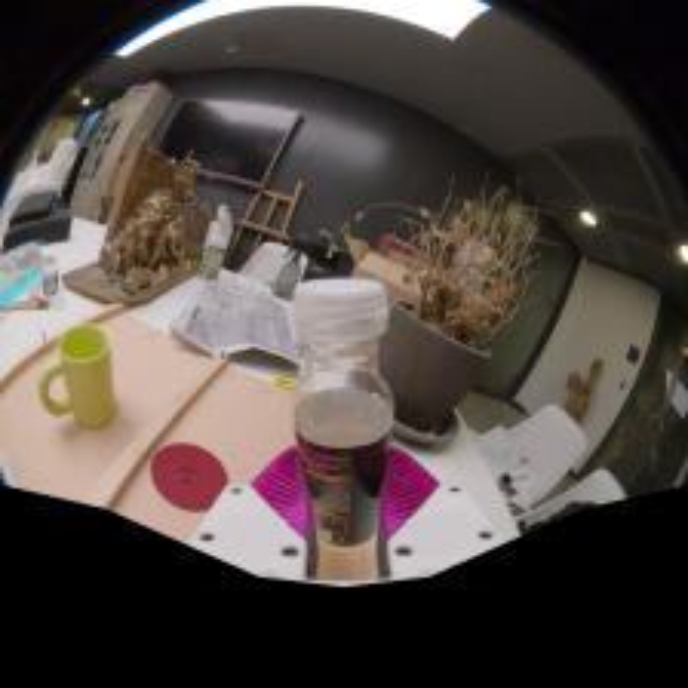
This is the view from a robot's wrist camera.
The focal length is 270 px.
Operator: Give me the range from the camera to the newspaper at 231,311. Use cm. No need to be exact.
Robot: roughly 62 centimeters
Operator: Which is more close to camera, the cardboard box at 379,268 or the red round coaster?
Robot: the red round coaster
